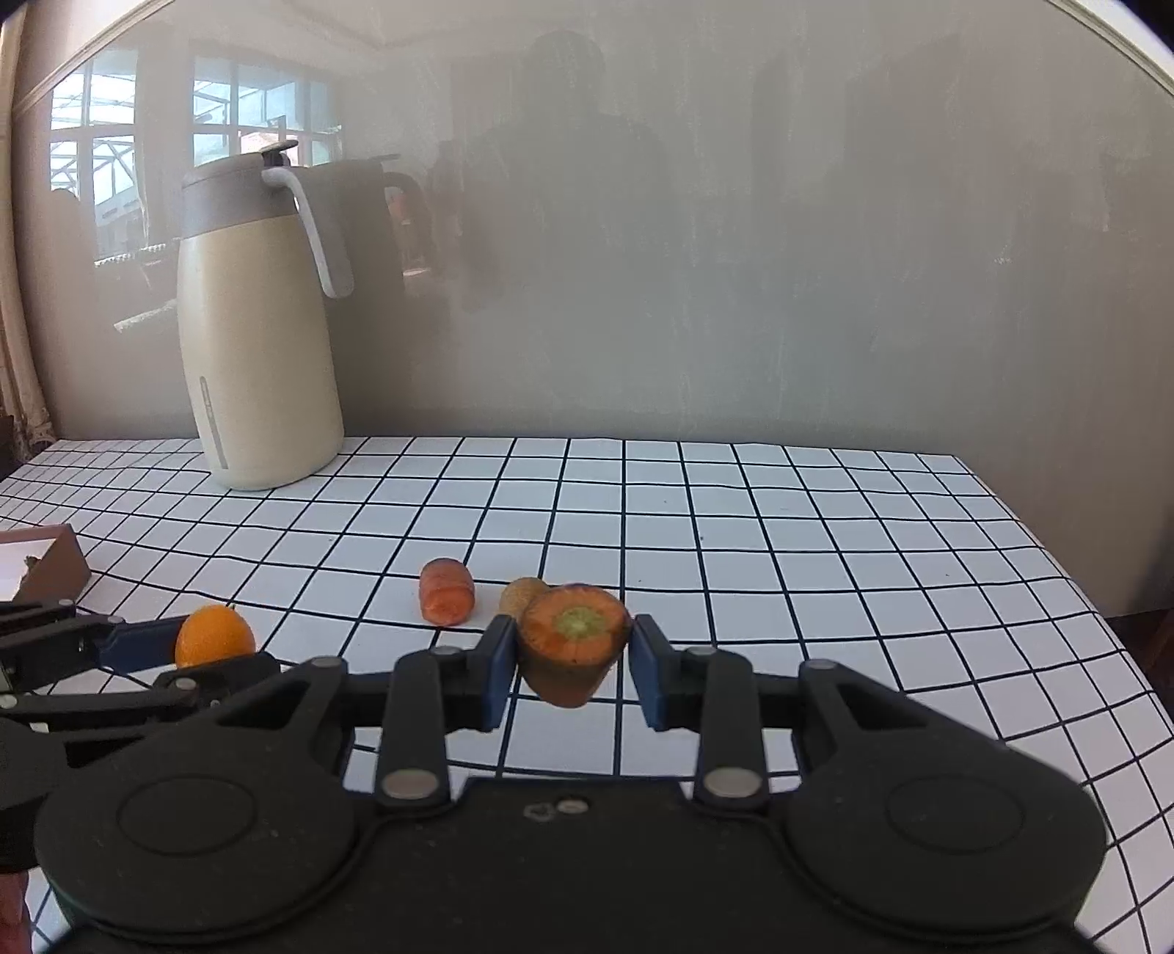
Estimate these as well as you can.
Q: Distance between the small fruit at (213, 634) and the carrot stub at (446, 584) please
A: 0.122m.
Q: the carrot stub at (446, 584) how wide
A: 0.028m.
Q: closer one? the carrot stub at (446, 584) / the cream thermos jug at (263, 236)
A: The carrot stub.
